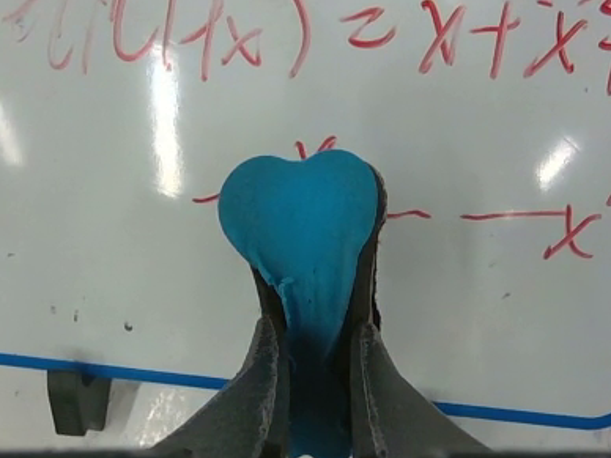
Prompt: Determine whether the blue eraser located at <301, 229> is positioned farther from the camera than point <457, 391>.
Response: nope

Prompt: What depth does the camera see point <312, 186> at? Round it. Answer in a sentence.
Response: The distance from the camera to point <312, 186> is 14 centimeters.

Prompt: Work out how far point <298, 222> is from the camera's viewpoint. Round it. Answer in a sentence.
Response: From the viewpoint of this photo, point <298, 222> is 14 centimeters away.

Prompt: what is distance between the blue eraser located at <301, 229> and point <495, 166>
Round it. Answer in a sentence.
Response: Going straight from the blue eraser located at <301, 229> to point <495, 166> covers 12 centimeters.

Prompt: Estimate how far from the lens point <2, 301> is. Round it. Answer in a sentence.
Response: Point <2, 301> sits 27 centimeters from the camera.

Prompt: Give me the range from the camera to point <285, 44>. Round it. Answer in a sentence.
Response: The depth of point <285, 44> is 22 centimeters.

Prompt: Point <312, 186> to point <285, 44>, how far? Round it. Answer in a sentence.
Response: In the real scene, point <312, 186> and point <285, 44> are separated by 10 centimeters, point to point.

